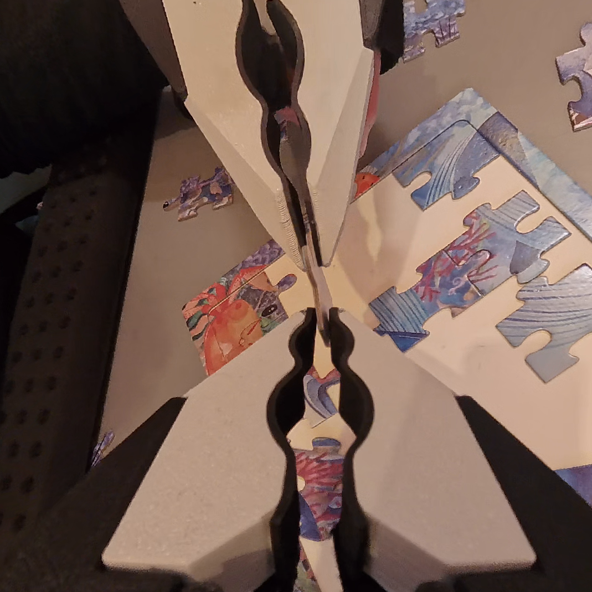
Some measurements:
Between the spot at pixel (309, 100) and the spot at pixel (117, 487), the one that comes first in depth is the spot at pixel (117, 487).
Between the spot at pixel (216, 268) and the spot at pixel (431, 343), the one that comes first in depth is the spot at pixel (431, 343).
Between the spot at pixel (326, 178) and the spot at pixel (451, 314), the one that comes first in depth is the spot at pixel (326, 178).
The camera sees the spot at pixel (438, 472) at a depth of 2.9 in.
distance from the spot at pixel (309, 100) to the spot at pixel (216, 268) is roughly 6.7 in
